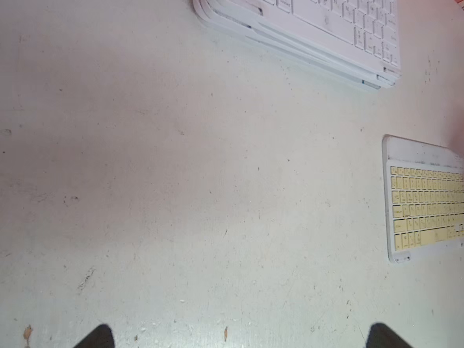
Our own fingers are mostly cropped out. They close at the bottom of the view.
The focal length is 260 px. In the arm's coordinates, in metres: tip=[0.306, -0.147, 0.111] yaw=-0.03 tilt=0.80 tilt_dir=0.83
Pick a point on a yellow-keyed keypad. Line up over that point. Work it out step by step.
Yellow-keyed keypad: pixel (429, 207)
Going straight down, the gripper lands at: (158, 286)
Gap right in the picture ≈ 0.382 m
Gap up in the picture ≈ 0.058 m
Picture right, in the arm's axes = (cos(yaw), sin(yaw)) = (cos(-0.03), sin(-0.03)) = (1.000, -0.030)
Picture up, in the arm's axes = (-sin(yaw), cos(yaw)) = (0.030, 1.000)
Move = gap right · picture right + gap up · picture up = 0.382 · (1.000, -0.030) + 0.058 · (0.030, 1.000) = (0.384, 0.047) m
Target = tip + move = (0.306, -0.147) + (0.384, 0.047) = (0.690, -0.100) m
Length of the move = √(0.384² + 0.047²) = 0.387 m
Already lined up (within 0.02 m)? 0.387 ≥ 0.02, so no
